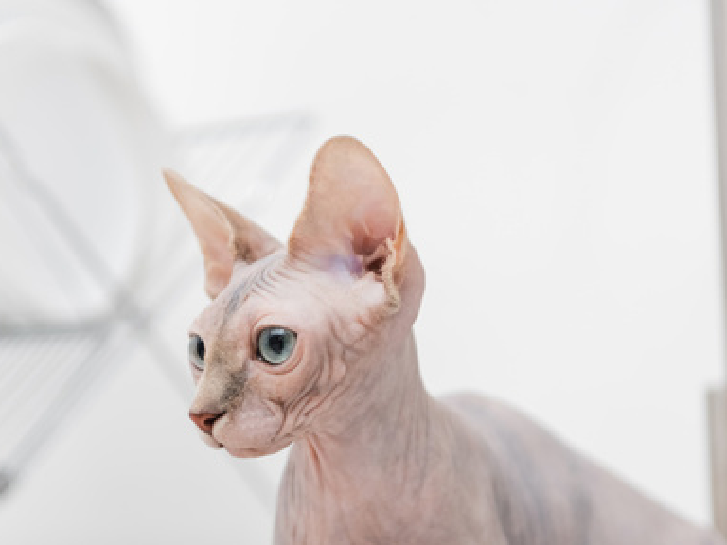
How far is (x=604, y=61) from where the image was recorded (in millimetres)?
1104

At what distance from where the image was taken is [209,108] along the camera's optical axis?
4.25 feet

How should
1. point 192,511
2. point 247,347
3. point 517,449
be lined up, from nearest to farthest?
point 247,347 → point 517,449 → point 192,511

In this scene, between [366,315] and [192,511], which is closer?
[366,315]

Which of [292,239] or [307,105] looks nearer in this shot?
[292,239]

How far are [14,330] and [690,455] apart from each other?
19.6 inches

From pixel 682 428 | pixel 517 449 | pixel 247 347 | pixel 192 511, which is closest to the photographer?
pixel 247 347

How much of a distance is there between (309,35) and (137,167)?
187 mm

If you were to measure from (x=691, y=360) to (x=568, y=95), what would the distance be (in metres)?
0.21

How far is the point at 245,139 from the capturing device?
1.29 meters

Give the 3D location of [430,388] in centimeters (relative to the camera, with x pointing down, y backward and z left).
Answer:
(5, -63, -3)

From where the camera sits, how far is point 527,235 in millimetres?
1104

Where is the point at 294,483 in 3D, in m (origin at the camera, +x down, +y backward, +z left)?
(0.09, -0.60, 0.03)

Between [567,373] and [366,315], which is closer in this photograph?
[366,315]

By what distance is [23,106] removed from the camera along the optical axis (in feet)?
3.72

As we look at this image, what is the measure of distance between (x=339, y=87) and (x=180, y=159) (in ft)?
0.54

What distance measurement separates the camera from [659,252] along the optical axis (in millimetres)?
1083

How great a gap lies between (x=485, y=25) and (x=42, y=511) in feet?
1.94

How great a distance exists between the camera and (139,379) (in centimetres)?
131

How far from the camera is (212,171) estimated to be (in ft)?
4.35

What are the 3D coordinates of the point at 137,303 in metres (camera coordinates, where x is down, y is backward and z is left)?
(0.02, -1.17, 0.18)

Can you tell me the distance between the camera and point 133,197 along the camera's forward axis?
1158mm

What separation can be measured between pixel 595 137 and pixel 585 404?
19cm
